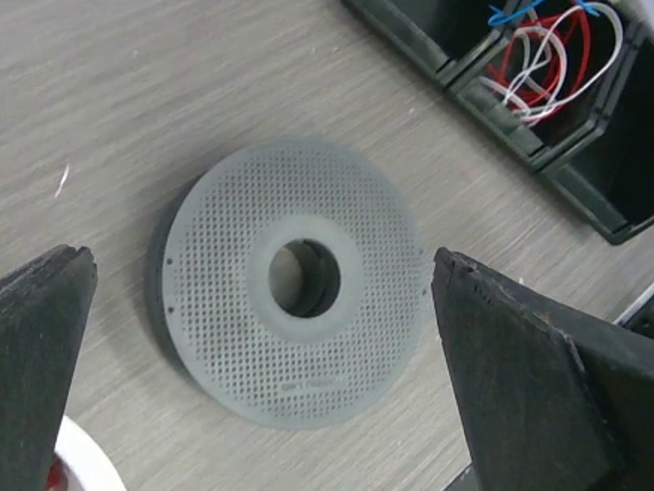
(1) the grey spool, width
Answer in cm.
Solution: 19.8 centimeters
